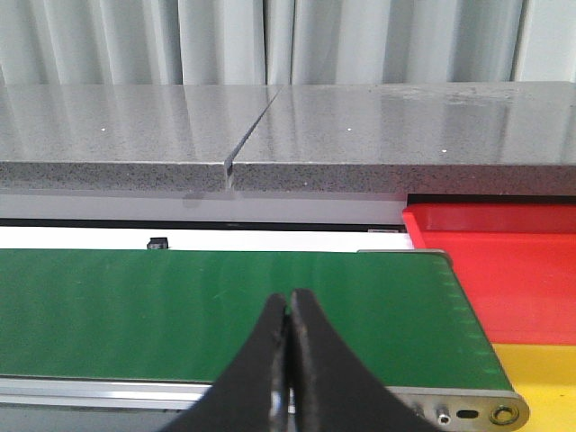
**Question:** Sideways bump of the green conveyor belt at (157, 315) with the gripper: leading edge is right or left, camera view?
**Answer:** left

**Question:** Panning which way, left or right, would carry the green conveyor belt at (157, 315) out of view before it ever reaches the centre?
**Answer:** right

